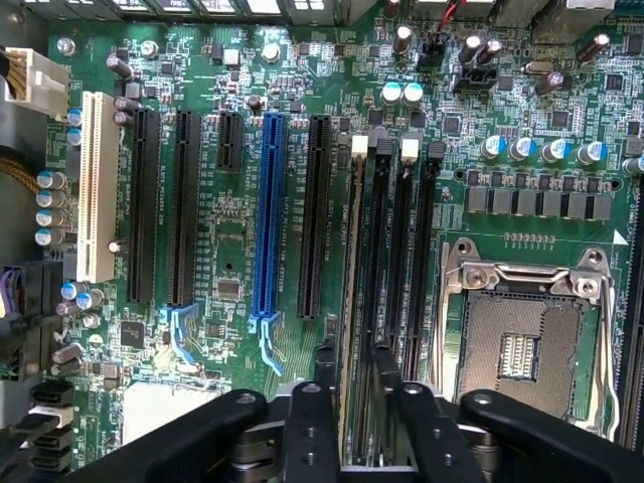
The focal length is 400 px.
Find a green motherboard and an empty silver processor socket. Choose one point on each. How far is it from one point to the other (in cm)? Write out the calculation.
Green motherboard: pixel (226, 215), depth: about 18.7 cm
Empty silver processor socket: pixel (523, 337), depth: about 17.6 cm
Gap across the image: about 14.6 cm
Depth gap = 18.7 - 17.6 = 1.1 cm
Distance = sqrt(gap across the image^2 + depth gap^2) = sqrt(14.6^2 + 1.1^2) = 14.6 cm
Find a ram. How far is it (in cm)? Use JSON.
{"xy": [354, 262], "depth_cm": 17.9}
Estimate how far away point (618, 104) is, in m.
0.168
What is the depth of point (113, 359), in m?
0.197
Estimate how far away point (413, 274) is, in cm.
17.7
